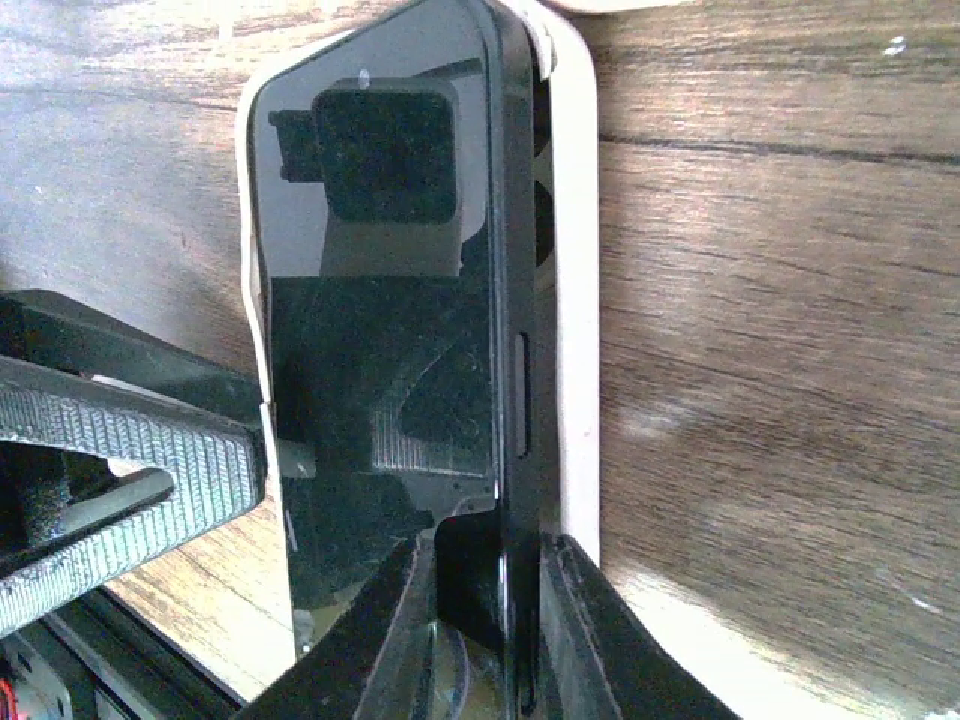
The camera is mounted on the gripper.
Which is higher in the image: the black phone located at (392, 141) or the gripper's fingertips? The black phone located at (392, 141) is higher in the image.
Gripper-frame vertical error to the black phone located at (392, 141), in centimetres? Go 6.4cm up.
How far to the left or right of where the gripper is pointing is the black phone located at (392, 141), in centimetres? Looks like 1.5cm left.
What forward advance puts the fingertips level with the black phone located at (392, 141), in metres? 0.024m.
